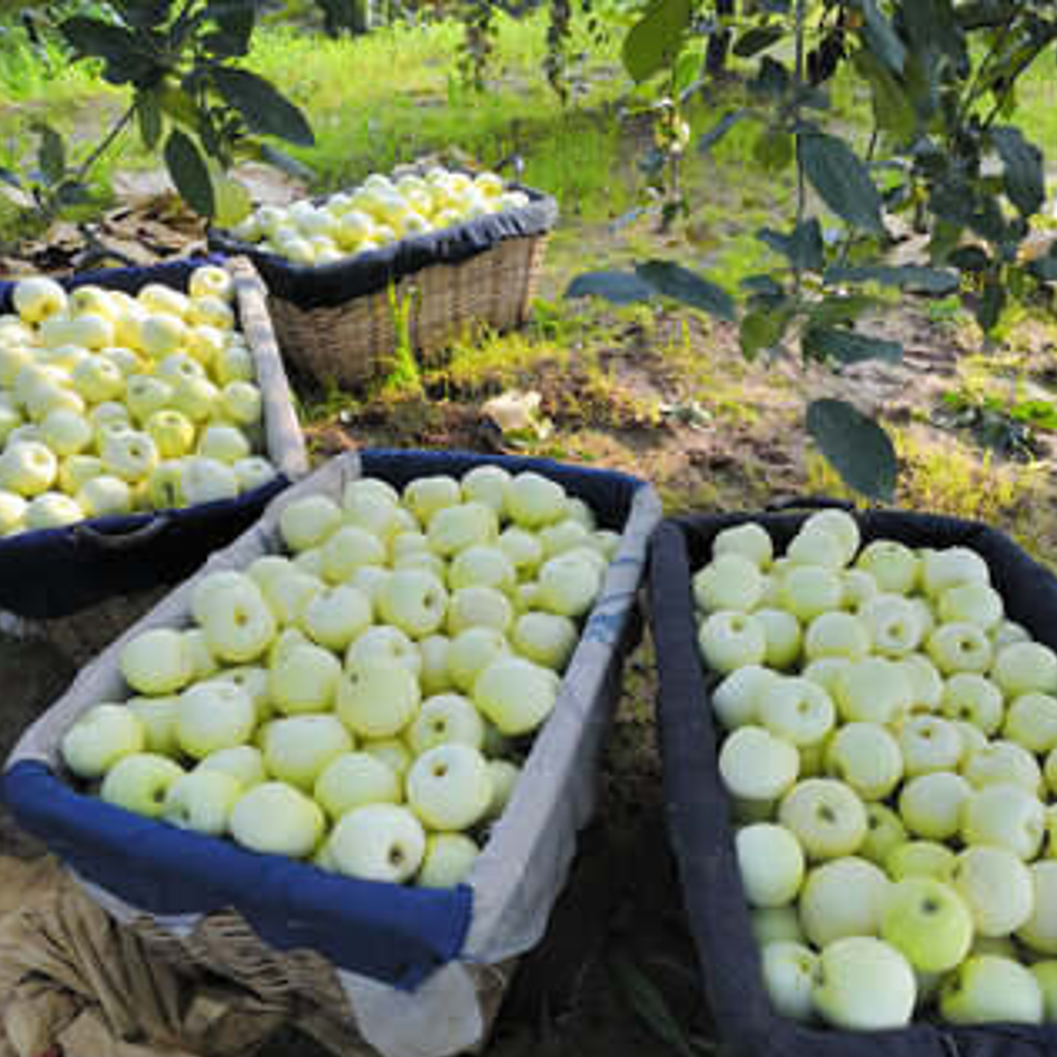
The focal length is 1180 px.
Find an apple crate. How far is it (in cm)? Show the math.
Location: (329, 921)
Endpoints: (162, 954), (637, 633)
Span in pixels = √((637 − 162)² + (954 − 633)²) = 573 px
Physical span ≈ 48.8 cm
Depth = focal length × physical span / span in pixels = 1180 × 48.8 / 573 = 100.5 cm
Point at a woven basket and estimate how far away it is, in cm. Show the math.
Location: (302, 985)
Endpoints: (132, 928), (483, 1041)
Span in pixels = √((483 − 132)² + (1041 − 928)²) = 369 px
Physical span ≈ 34.4 cm
Depth = focal length × physical span / span in pixels = 1180 × 34.4 / 369 = 110.0 cm
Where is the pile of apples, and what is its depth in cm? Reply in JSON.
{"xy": [934, 801], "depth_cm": 109.0}
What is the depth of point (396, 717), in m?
1.16
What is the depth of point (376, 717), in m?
1.15
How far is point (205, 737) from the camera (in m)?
1.14
